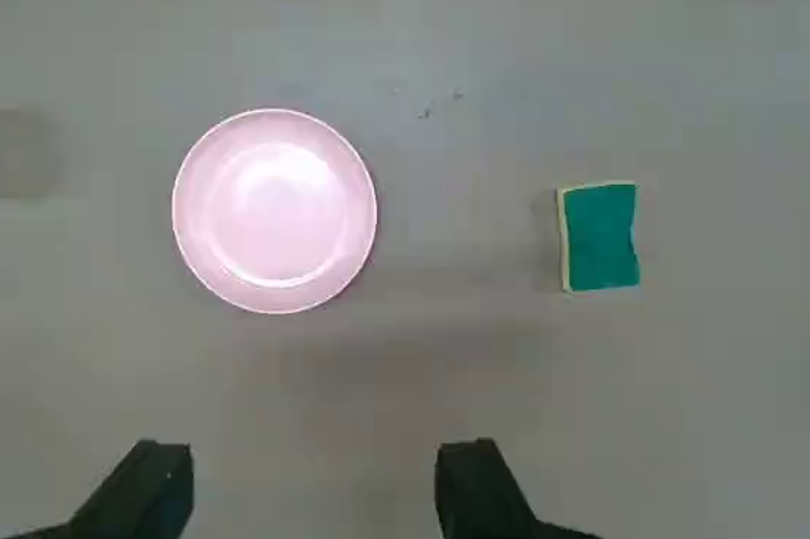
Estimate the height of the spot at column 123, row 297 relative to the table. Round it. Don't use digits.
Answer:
Zero centimetres.
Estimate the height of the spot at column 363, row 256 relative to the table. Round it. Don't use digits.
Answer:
Two centimetres.
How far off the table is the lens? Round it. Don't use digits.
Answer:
Fifty-eight centimetres.
